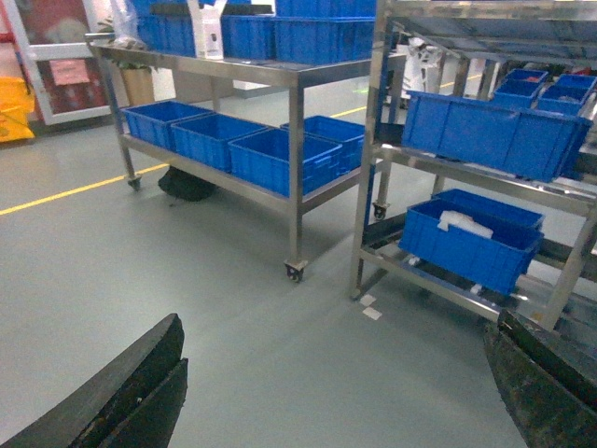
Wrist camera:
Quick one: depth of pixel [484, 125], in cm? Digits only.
105.7

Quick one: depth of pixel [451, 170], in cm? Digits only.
108.9

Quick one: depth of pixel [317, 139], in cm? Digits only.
177.6

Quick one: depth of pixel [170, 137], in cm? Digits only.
201.8

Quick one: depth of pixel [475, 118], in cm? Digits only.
107.0

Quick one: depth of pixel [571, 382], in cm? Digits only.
7.5

